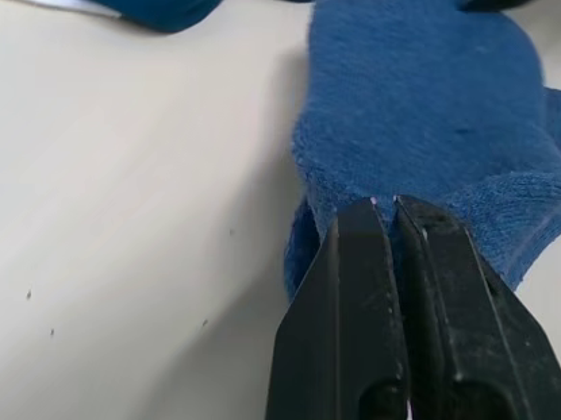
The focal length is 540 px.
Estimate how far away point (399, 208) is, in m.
0.088
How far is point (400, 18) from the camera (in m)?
0.199
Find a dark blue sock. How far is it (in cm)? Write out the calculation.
Pixel: (426, 101)
Edge pixels: (293, 136), (544, 129)
Size in the image = √((544 - 293)² + (136 - 129)²) = 251 px
Physical size ≈ 8.0 cm
Distance = focal length × physical size / size in the image = 540 × 8.0 / 251 = 17.2 cm
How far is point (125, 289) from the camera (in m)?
0.141
